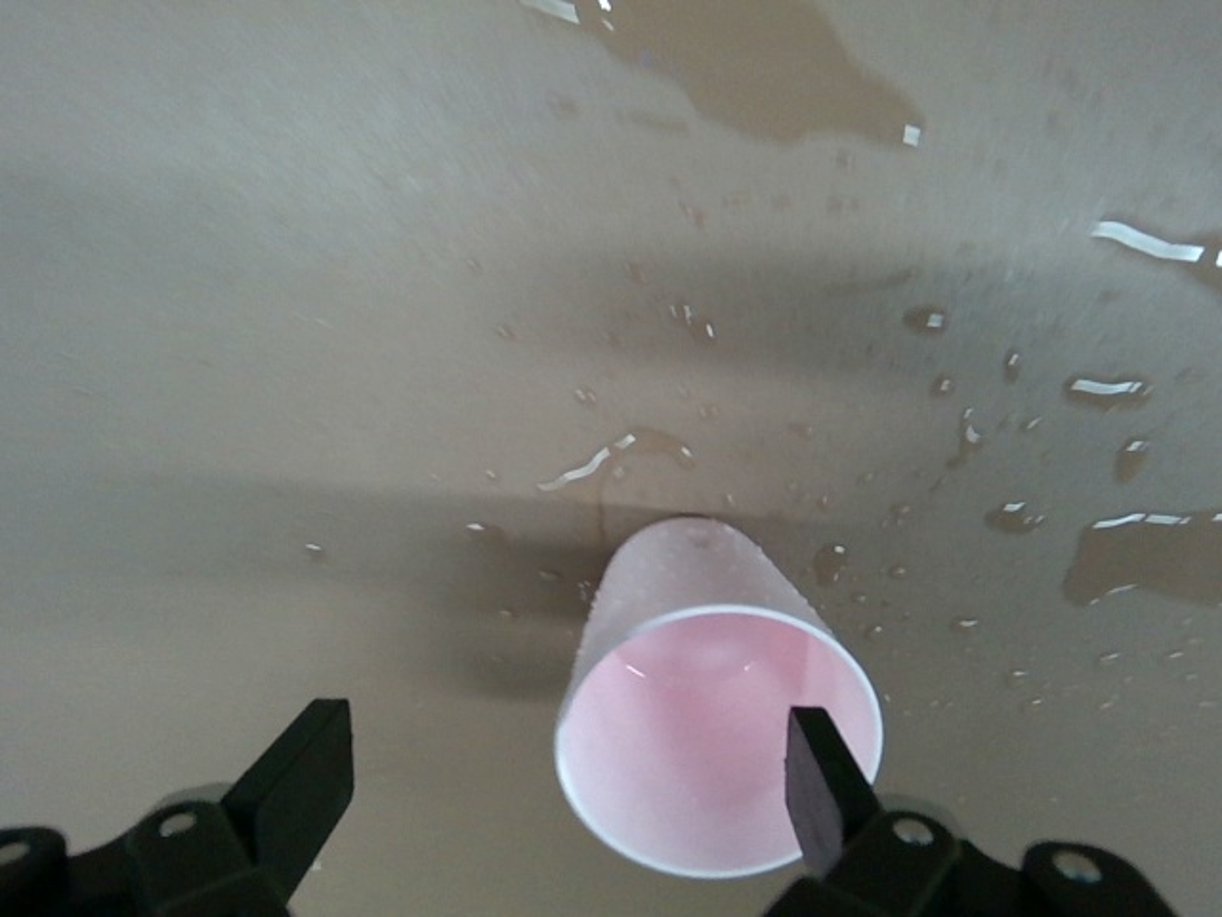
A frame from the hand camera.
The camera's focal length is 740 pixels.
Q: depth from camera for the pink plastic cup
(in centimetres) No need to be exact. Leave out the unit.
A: 26
